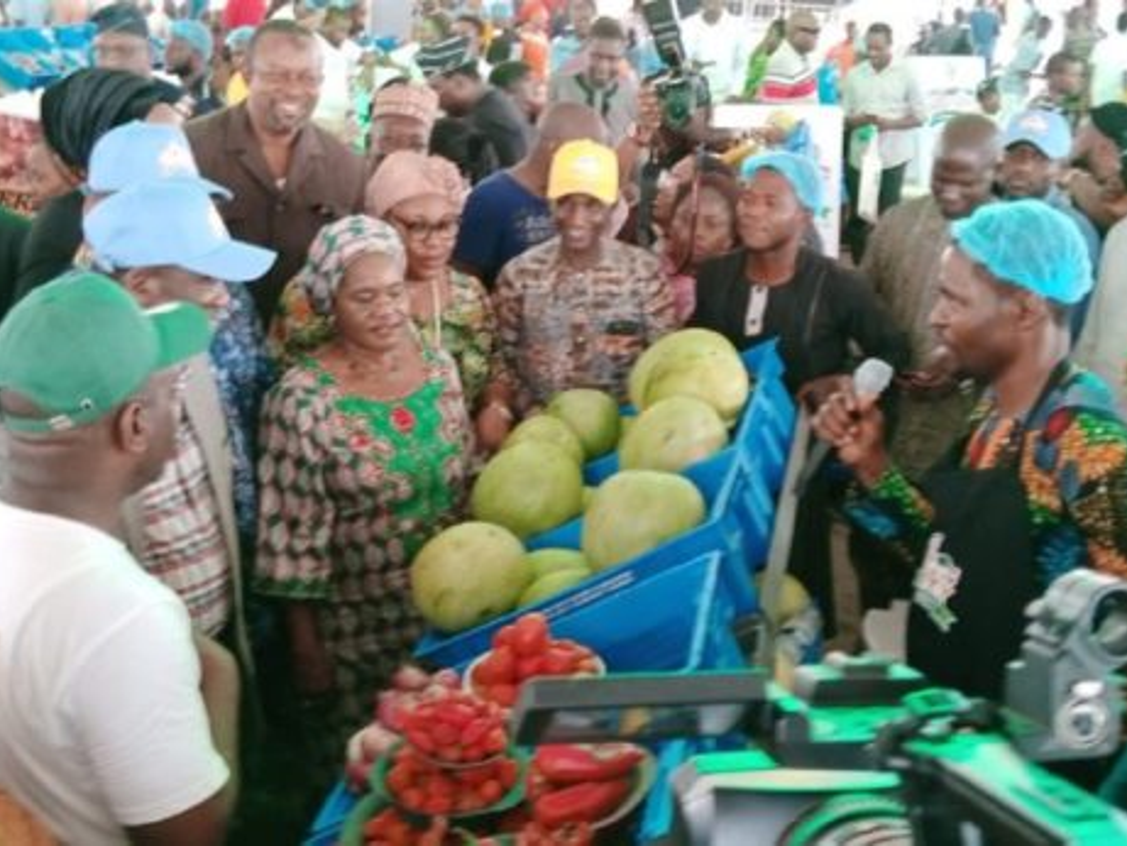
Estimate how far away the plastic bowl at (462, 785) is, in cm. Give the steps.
Opposite edges: (373, 777), (523, 790)
Physical span ~ 23.9 cm
Span in pixels = sqrt((523 - 373)**2 + (790 - 777)**2) = 151 px
Focal length ~ 1530 px
Distance = focal length * physical span / span in pixels = 1530 * 23.9 / 151 = 242.2 cm
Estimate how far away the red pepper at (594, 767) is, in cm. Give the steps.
Opposite edges: (532, 763), (641, 763)
Physical span ~ 16.6 cm
Span in pixels = 641 - 532 = 109 px
Distance = focal length * physical span / span in pixels = 1530 * 16.6 / 109 = 233.0 cm
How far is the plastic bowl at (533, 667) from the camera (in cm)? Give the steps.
Opposite edges: (466, 688), (585, 646)
Physical span ~ 22.1 cm
Span in pixels = sqrt((585 - 466)**2 + (688 - 646)**2) = 126 px
Distance = focal length * physical span / span in pixels = 1530 * 22.1 / 126 = 268.4 cm
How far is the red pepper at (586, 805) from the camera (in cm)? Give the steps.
Opposite edges: (531, 807), (628, 796)
Physical span ~ 14.6 cm
Span in pixels = sqrt((628 - 531)**2 + (807 - 796)**2) = 98 px
Distance = focal length * physical span / span in pixels = 1530 * 14.6 / 98 = 227.9 cm
